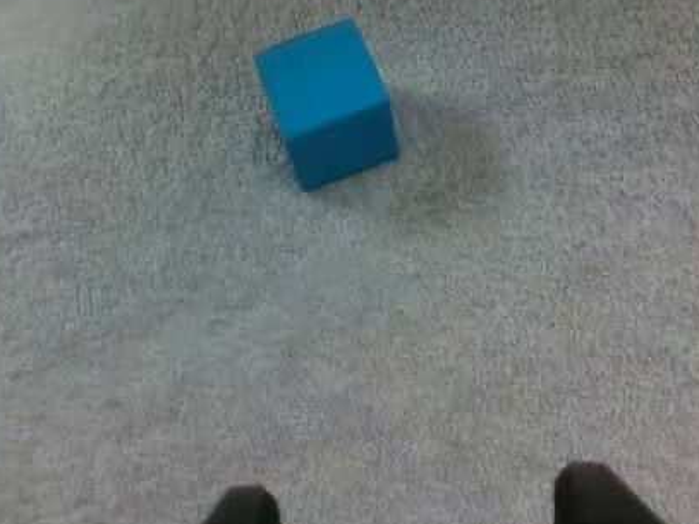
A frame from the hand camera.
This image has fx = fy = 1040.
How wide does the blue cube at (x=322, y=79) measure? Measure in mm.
About 37 millimeters
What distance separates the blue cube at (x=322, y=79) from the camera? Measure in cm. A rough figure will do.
About 35 centimeters
